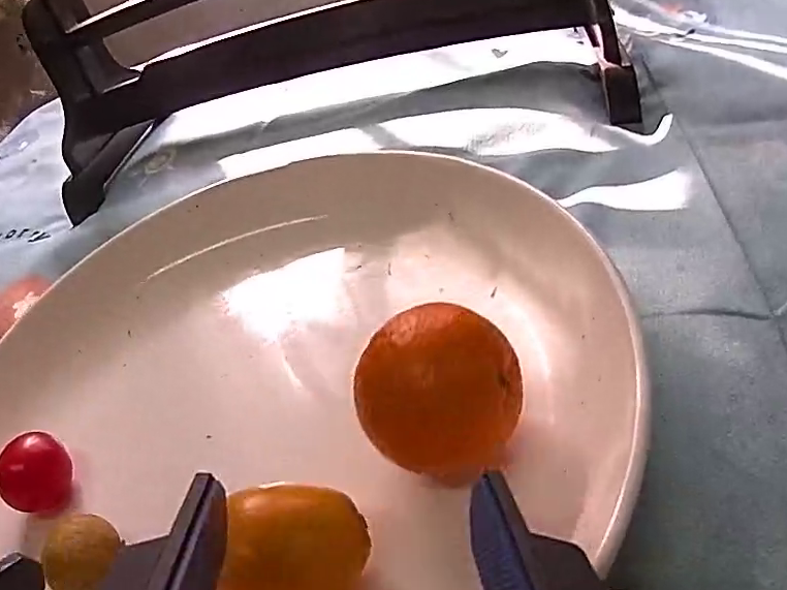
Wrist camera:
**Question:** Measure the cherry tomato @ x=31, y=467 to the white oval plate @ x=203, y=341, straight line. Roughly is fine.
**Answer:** 9 cm

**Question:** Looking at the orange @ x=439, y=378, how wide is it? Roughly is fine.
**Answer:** 4 cm

